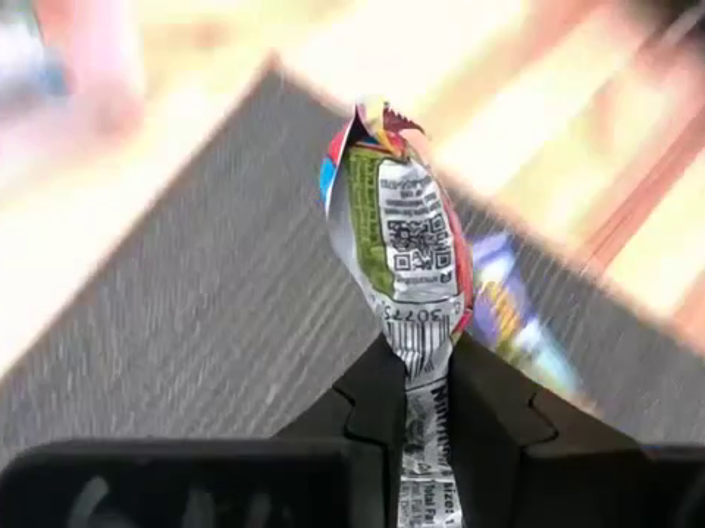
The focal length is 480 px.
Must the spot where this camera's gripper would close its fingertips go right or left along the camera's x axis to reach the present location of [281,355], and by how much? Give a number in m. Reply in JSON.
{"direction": "left", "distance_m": 0.054}

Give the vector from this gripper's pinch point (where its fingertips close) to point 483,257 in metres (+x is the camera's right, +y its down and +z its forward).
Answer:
(0.062, -0.024, 0.172)

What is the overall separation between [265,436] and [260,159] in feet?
0.500

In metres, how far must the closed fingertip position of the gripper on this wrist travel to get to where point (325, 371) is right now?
0.155

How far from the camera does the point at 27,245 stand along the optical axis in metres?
0.249

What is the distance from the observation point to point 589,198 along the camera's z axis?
306 millimetres

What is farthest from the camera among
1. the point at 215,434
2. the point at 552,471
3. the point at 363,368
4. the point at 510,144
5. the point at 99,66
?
the point at 510,144

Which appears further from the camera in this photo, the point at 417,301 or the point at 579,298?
the point at 579,298

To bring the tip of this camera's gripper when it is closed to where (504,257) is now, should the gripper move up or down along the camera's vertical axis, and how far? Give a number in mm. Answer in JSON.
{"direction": "up", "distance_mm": 24}

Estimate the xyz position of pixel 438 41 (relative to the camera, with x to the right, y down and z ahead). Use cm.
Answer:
(5.8, -14.9, 31.6)

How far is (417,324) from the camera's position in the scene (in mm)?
96

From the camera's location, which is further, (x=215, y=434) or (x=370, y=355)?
(x=215, y=434)

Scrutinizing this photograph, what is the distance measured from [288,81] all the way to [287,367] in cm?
17.1

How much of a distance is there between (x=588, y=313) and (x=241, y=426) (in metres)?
0.213

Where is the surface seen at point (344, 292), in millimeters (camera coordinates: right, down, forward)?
(-4, 16, 267)

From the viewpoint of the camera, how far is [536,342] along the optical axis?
0.275 metres

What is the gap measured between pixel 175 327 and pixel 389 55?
21.2 cm

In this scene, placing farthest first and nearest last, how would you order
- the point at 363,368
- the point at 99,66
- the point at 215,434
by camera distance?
the point at 99,66 → the point at 215,434 → the point at 363,368

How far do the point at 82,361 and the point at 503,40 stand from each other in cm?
32.4

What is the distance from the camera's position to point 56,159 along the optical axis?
0.855 feet

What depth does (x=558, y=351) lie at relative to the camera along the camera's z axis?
27.7 cm

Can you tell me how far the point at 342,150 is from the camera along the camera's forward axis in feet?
0.343

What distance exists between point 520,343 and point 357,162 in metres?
0.209

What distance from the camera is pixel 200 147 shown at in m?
0.275

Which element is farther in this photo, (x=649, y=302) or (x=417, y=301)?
(x=649, y=302)

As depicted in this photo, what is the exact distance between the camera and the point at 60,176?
260mm

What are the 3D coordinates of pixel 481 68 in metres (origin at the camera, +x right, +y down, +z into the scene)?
(0.087, -0.132, 0.317)
